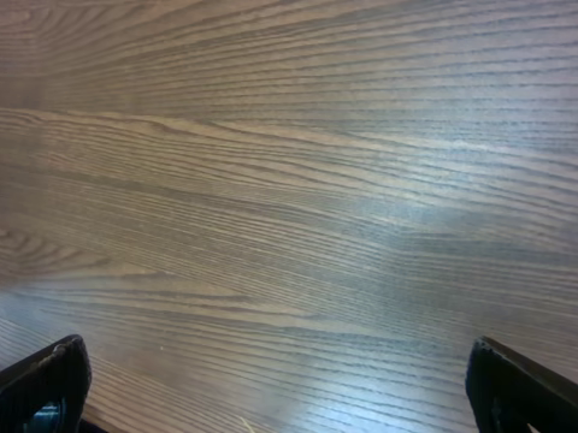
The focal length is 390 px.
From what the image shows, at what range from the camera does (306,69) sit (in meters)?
0.350

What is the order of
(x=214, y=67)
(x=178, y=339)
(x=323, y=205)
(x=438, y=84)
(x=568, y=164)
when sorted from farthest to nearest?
(x=178, y=339) → (x=214, y=67) → (x=323, y=205) → (x=438, y=84) → (x=568, y=164)

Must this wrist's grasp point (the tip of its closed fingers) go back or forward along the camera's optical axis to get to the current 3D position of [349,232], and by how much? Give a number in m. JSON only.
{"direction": "forward", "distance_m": 0.245}

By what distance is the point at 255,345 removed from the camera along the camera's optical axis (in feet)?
1.234

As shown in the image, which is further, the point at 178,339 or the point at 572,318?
the point at 178,339

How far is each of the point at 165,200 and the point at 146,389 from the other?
212 millimetres

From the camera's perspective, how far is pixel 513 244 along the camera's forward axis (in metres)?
0.296

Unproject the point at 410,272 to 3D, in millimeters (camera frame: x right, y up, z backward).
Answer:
(99, -46, -323)

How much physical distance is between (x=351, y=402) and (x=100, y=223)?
32.9 centimetres

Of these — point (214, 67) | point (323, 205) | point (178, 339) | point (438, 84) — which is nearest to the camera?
point (438, 84)

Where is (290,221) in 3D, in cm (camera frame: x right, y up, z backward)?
(0.1, -0.5, -35.9)

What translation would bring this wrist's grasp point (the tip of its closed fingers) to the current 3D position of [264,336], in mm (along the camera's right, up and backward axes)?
(-20, -80, -278)

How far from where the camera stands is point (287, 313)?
36.3 cm

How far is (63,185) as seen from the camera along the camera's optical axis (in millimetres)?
464

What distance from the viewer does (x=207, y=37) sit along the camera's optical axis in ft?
1.263

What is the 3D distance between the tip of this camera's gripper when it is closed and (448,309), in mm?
257

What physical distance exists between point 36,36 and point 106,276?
0.315 m

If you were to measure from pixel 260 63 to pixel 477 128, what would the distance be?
19.8 cm

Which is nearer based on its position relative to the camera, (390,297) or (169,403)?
(390,297)

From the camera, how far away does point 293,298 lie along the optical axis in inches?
14.20

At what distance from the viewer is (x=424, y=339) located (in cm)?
32.0

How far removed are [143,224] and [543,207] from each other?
0.369 metres

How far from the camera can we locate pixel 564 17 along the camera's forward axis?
0.920 ft

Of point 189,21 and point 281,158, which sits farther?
point 189,21

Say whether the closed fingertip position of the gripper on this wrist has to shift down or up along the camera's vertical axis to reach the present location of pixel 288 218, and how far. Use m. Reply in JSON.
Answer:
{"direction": "up", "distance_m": 0.033}

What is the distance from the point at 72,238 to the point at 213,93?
9.87 inches

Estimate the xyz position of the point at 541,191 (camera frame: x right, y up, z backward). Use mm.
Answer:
(184, 18, -289)
